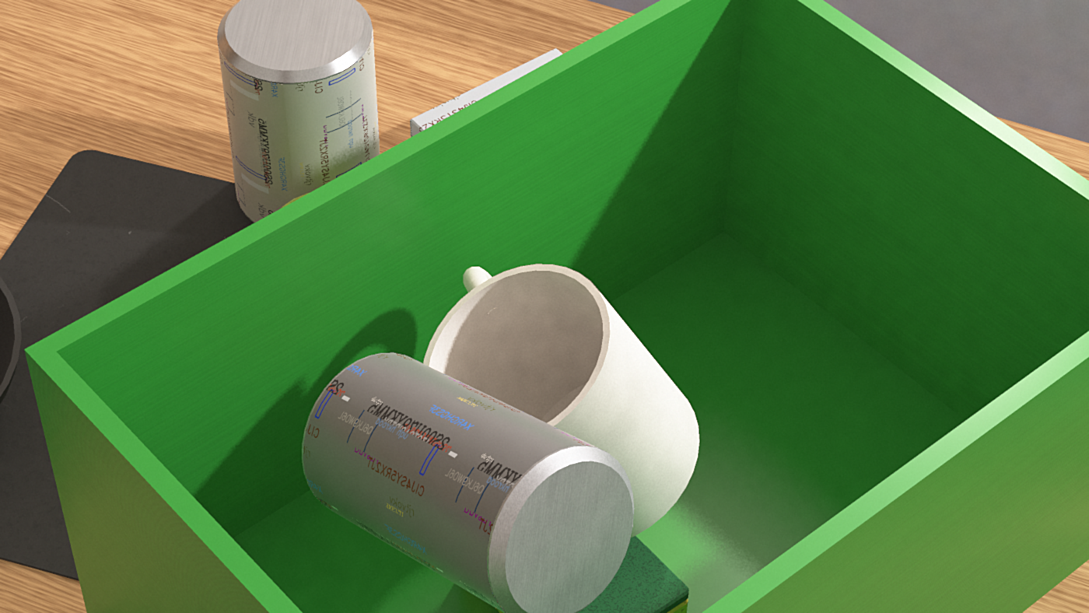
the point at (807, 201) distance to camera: 104.4 centimeters
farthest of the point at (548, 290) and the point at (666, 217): The point at (666, 217)
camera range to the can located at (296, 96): 103.6 centimeters
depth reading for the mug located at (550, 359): 94.6 centimeters
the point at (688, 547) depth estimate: 97.7 centimeters
